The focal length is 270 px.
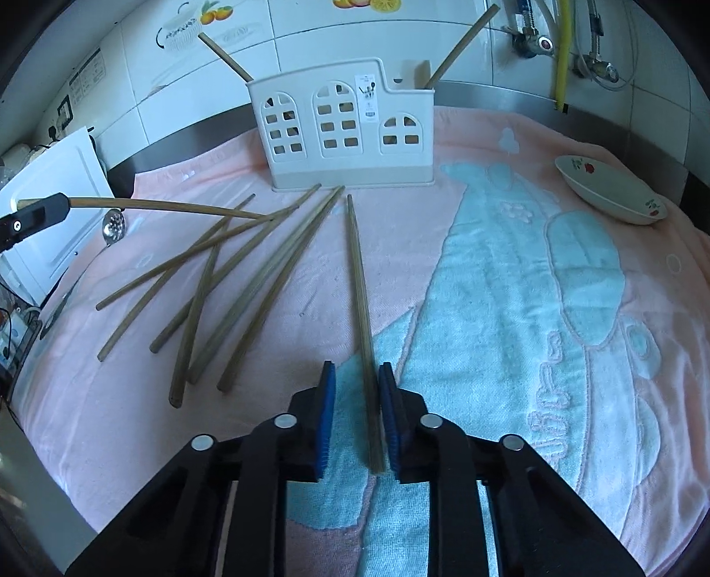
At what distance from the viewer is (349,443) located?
0.11m

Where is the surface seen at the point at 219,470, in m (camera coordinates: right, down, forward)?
(-0.038, 0.048, 0.060)

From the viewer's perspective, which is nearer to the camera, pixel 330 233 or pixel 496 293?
pixel 496 293

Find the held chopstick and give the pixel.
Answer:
[169, 207]

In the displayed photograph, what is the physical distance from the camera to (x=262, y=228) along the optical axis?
244 mm

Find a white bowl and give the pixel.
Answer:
(610, 189)

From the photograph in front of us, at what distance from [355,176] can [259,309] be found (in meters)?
0.18

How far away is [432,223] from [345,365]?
14.5 cm

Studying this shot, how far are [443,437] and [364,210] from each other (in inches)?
8.43

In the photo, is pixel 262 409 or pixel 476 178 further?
pixel 476 178

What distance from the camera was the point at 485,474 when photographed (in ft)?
0.20

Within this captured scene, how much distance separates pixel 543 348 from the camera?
12.4 centimetres

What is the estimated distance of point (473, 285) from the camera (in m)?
0.16

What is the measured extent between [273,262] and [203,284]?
6.3cm

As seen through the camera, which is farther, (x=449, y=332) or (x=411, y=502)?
(x=449, y=332)

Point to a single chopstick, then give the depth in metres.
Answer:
(362,302), 0.163 metres

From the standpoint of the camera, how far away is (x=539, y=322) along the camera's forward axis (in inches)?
5.35

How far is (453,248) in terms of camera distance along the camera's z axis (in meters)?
0.19

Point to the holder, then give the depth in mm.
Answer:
[346,129], 234 mm

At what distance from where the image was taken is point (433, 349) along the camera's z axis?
0.14 meters

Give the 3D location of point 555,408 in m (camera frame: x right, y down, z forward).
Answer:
(0.101, 0.053, 0.101)
